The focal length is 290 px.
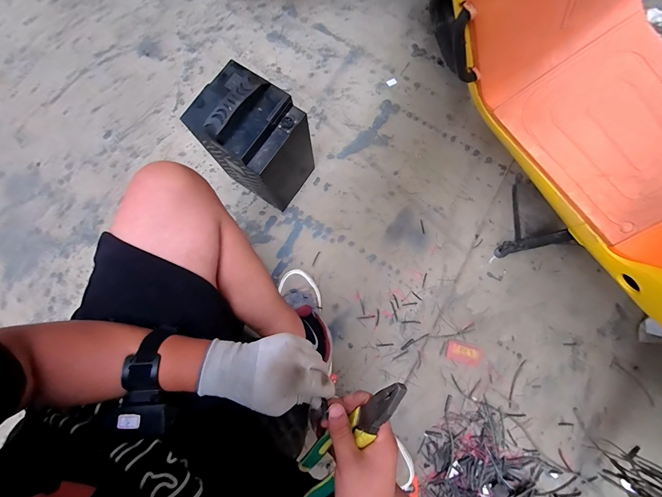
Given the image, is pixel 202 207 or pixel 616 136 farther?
pixel 616 136

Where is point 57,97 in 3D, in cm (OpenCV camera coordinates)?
(-77.7, -42.8, 82.4)

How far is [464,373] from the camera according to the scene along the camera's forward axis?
702 millimetres

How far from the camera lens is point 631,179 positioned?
0.506 meters

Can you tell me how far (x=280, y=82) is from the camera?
2.788 ft

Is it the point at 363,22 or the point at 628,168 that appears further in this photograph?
the point at 363,22

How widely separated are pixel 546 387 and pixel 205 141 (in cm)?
95.3

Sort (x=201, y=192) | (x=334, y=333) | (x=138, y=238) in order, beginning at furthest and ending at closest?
(x=334, y=333)
(x=201, y=192)
(x=138, y=238)

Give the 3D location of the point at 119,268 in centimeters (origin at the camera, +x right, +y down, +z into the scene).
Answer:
(-29.6, 2.8, 40.7)

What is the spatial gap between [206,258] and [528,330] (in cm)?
75.0

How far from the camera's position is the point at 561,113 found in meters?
0.546

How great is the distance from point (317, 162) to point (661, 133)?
2.211 feet

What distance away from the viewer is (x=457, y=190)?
2.579 ft

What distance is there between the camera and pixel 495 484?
2.141 ft

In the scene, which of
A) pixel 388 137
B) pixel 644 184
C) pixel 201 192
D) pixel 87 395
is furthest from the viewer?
pixel 388 137

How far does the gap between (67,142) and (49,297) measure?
0.415m

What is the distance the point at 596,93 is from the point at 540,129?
0.316 feet

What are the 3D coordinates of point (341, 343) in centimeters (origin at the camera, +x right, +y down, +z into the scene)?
(2.5, 23.6, 72.2)

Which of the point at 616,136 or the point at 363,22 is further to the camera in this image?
the point at 363,22

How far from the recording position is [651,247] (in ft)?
1.559

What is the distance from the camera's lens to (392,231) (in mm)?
766

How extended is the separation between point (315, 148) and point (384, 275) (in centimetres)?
39.2

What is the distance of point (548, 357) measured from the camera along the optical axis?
0.700 meters
